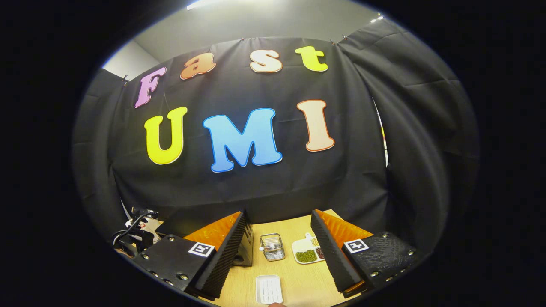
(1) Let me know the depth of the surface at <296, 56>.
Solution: 65.8 centimetres, roughly.
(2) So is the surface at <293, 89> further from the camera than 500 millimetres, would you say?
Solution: Yes.
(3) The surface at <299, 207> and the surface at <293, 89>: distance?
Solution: approx 71.6 centimetres
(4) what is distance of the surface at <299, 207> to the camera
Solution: About 66.1 centimetres from the camera.
